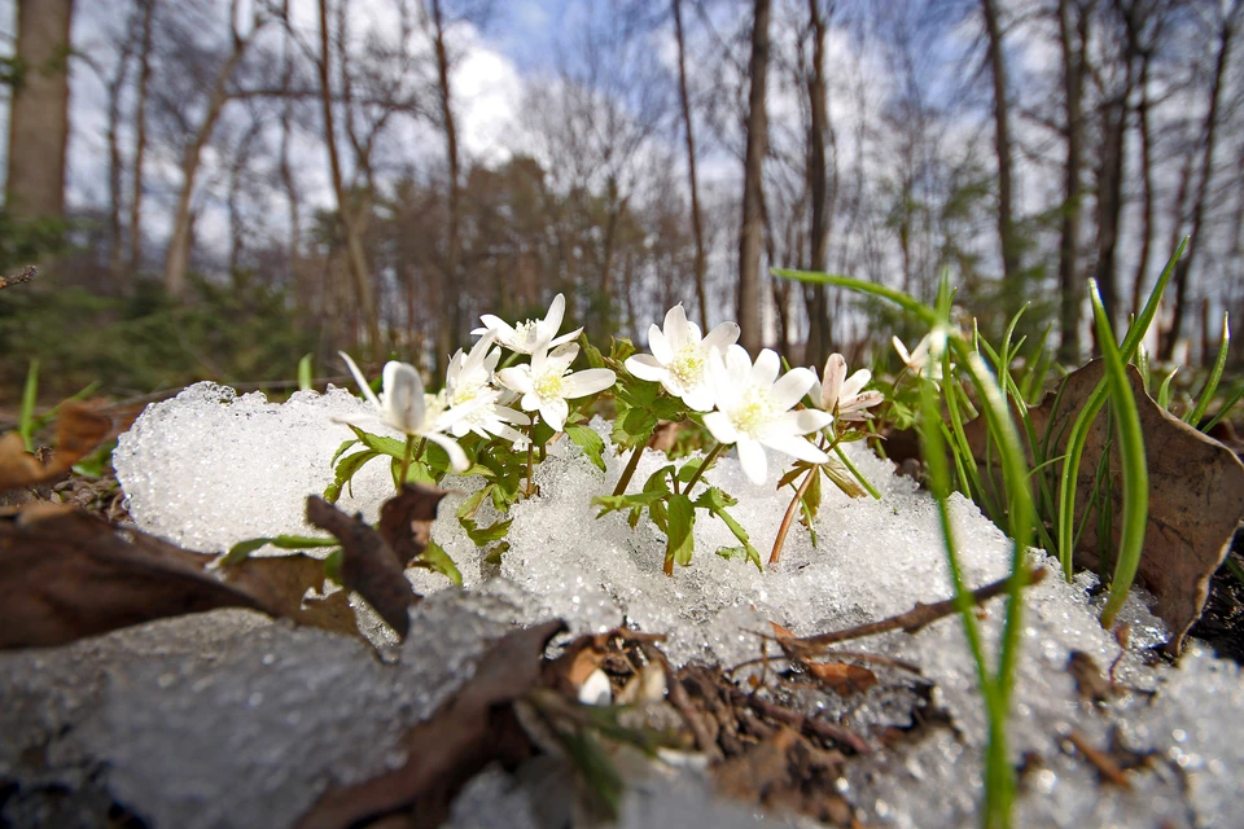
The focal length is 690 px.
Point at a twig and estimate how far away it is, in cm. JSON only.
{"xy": [903, 619], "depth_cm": 16.1}
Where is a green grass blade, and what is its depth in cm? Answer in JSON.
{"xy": [1128, 461], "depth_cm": 15.0}
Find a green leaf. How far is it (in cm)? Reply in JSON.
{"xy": [274, 542], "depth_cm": 15.2}
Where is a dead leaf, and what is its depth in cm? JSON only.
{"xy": [367, 564], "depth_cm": 14.7}
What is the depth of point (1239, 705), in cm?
13.9
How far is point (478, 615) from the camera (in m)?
0.148
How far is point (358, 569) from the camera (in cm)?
14.7
